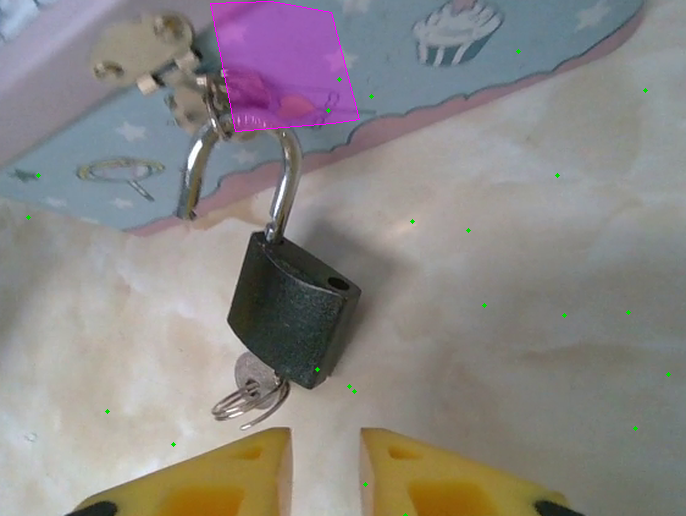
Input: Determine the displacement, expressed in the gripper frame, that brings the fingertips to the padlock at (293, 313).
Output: Left 1 cm / up 1 cm / forward 3 cm.
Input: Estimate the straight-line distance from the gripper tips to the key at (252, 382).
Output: 5 cm.
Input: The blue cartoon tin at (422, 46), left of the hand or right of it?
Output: Right.
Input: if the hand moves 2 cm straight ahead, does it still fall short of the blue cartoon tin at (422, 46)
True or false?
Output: True.
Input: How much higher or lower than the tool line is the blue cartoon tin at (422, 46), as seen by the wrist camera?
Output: Up 7 cm.
